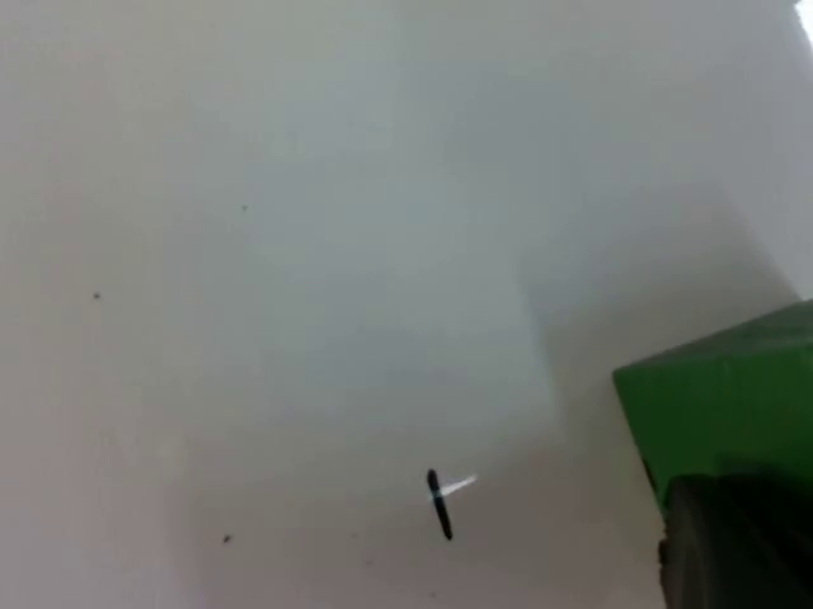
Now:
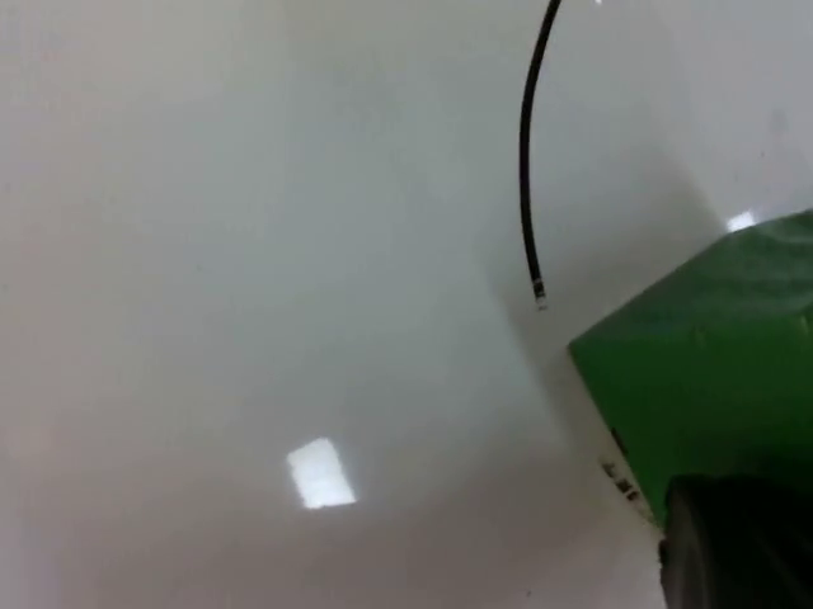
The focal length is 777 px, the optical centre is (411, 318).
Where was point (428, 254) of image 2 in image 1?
out of view
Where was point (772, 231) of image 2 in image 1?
out of view
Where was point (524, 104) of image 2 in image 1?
out of view
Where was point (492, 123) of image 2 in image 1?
out of view
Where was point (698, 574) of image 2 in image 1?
on the gripper
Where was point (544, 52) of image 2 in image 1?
out of view
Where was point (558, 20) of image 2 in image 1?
out of view
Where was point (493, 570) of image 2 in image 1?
out of view
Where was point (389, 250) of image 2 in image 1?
out of view
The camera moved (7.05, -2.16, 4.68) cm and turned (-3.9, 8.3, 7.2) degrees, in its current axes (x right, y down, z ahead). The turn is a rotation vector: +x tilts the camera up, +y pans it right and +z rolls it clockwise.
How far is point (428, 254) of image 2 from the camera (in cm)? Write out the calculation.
Same point in image 1: out of view, so can't triangulate
Depth by eye ≈ 13.8 cm
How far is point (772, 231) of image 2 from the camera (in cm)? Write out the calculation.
Same point in image 1: out of view, so can't triangulate
Depth by eye ≈ 15.5 cm
